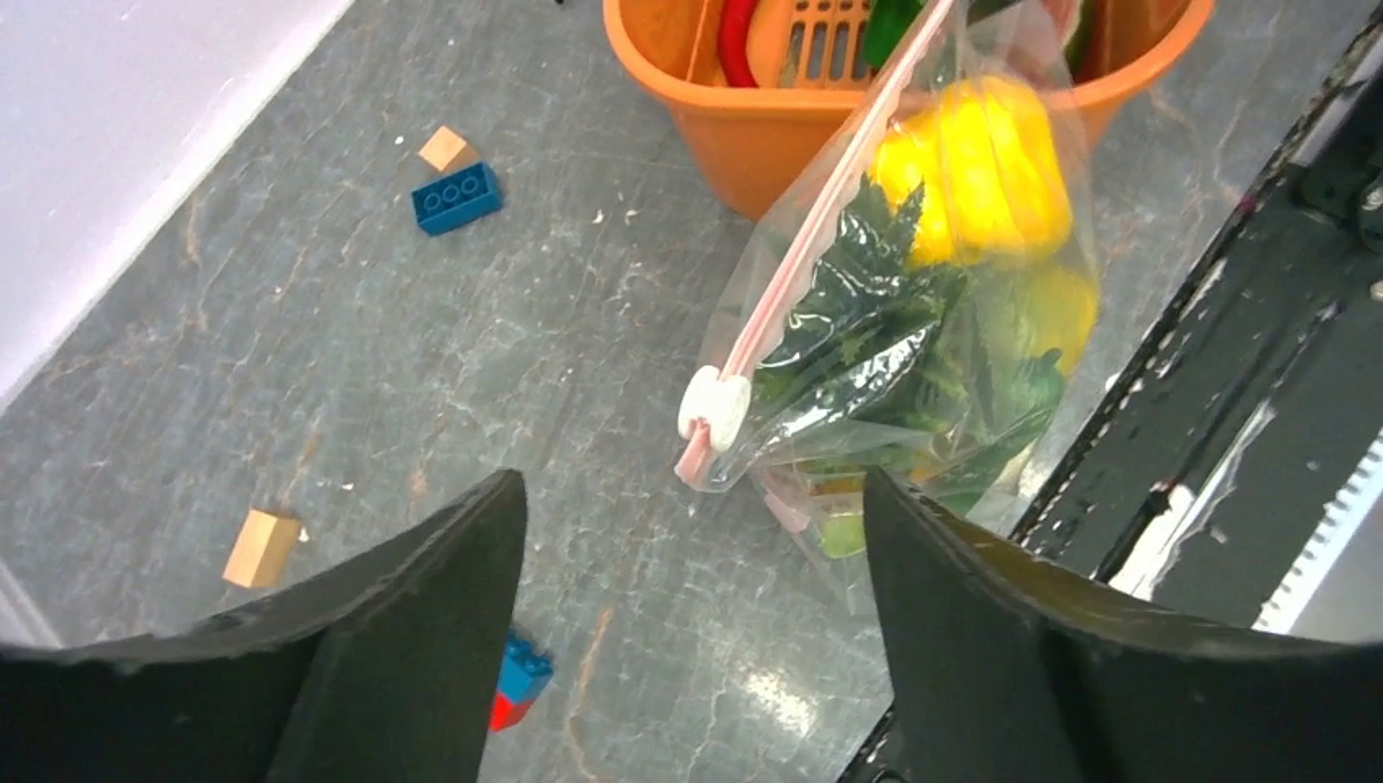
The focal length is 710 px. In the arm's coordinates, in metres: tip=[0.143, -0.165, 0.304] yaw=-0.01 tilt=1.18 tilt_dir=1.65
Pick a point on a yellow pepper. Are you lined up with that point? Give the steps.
Yellow pepper: at (972, 150)
Spot straight below the gripper: (810, 559)
Offset right in the image ≈ 0.076 m
Offset up in the image ≈ 0.109 m
Image right, in the arm's axes = (cos(yaw), sin(yaw)) = (cos(-0.01), sin(-0.01)) = (1.000, -0.010)
Image up, in the arm's axes = (-sin(yaw), cos(yaw)) = (0.010, 1.000)
Move = offset right × image right + offset up × image up = 0.076 × (1.000, -0.010) + 0.109 × (0.010, 1.000) = (0.077, 0.108) m
Goal = tip + move = (0.143, -0.165) + (0.077, 0.108) = (0.220, -0.057) m
Distance to move = √(0.077² + 0.108²) = 0.133 m
Lined up (within 0.02 m)? 0.133 ≥ 0.02, so no
